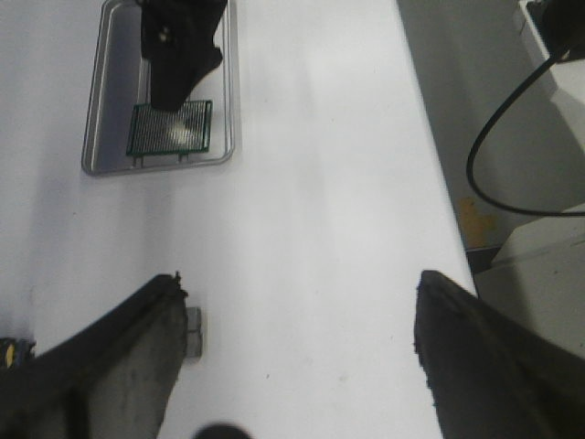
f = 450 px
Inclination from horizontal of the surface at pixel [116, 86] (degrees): 0
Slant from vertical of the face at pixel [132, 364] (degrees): 3
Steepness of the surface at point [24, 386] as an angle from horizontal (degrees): 61
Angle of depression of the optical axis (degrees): 68
